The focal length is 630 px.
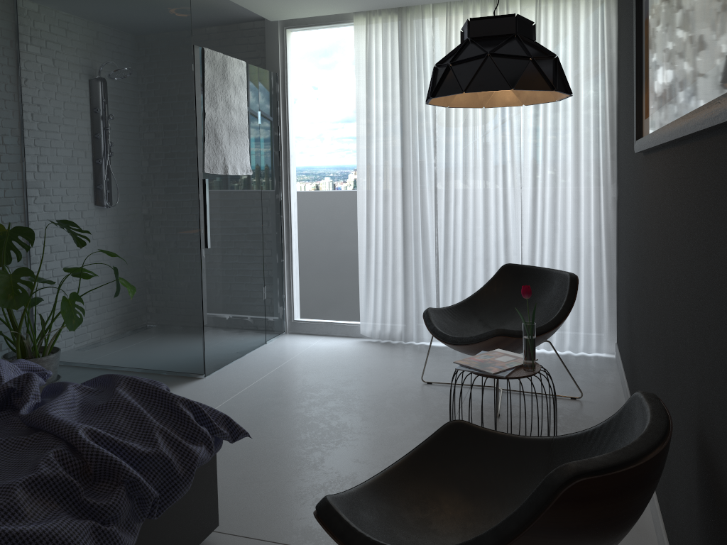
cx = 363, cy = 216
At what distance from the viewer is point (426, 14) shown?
4553 millimetres

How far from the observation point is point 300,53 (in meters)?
5.01

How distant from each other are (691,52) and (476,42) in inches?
40.7

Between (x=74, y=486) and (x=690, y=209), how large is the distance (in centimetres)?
166

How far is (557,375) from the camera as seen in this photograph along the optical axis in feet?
12.8

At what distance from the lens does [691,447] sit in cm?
157

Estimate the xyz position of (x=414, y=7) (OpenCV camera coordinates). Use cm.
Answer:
(37, -153, 459)

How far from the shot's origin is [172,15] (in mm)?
3912

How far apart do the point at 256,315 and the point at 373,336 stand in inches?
35.4

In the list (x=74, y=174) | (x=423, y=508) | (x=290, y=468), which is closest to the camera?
(x=423, y=508)

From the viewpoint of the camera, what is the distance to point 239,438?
2.08 m

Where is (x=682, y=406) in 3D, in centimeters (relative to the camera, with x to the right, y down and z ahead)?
(87, 52, 170)

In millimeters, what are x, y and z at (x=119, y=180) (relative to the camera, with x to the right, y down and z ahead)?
(-1602, -236, 4119)

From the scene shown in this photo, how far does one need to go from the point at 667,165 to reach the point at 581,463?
1.12 m

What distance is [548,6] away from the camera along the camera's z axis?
4.30m

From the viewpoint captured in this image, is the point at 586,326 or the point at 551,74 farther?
the point at 586,326

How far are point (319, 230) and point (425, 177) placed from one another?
990 millimetres

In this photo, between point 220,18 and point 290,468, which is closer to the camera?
point 290,468

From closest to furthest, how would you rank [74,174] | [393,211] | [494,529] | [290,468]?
[494,529] < [290,468] < [74,174] < [393,211]

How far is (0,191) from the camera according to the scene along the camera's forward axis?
13.8 feet

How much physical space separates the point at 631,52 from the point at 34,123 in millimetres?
3802

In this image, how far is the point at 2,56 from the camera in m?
4.21

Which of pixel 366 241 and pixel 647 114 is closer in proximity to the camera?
pixel 647 114
